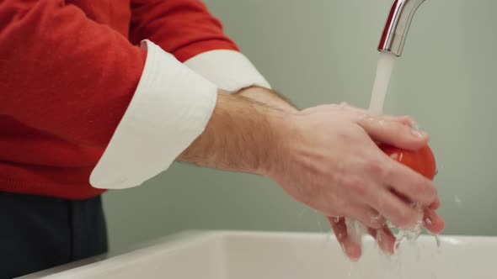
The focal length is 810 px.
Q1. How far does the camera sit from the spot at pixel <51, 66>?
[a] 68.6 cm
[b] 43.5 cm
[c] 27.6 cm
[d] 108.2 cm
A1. a

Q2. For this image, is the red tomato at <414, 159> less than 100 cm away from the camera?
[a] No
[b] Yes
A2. b

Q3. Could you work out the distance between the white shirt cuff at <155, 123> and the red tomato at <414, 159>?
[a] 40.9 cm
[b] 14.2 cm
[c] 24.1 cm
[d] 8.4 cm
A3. c

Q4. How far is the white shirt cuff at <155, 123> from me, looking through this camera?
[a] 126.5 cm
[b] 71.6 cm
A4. b

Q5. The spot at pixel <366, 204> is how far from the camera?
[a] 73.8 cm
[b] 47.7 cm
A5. a

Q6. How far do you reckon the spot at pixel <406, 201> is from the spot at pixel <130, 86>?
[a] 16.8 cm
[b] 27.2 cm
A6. b

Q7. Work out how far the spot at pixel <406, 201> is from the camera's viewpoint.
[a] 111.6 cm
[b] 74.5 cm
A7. b

